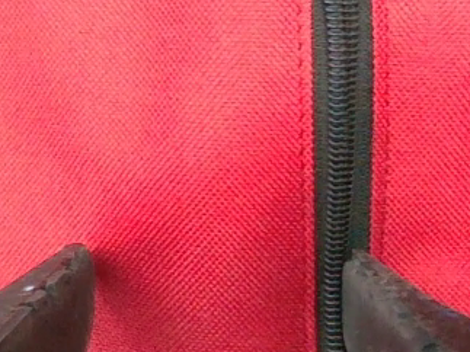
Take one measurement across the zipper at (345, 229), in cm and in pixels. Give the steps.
Actual size ≈ 1.1 cm
Edge pixels: (316, 230), (369, 229)
Size in the image = sqrt((369 - 316)^2 + (230 - 229)^2) = 53 px
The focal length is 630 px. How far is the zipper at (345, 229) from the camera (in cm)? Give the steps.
Depth = focal length * actual size / size in the image = 630 * 1.1 / 53 = 13.1 cm
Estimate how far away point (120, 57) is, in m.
0.14
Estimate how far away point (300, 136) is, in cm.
13.7
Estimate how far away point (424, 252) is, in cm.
13.9
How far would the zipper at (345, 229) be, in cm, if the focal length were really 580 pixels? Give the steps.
Depth = focal length * actual size / size in the image = 580 * 1.1 / 53 = 12.0 cm
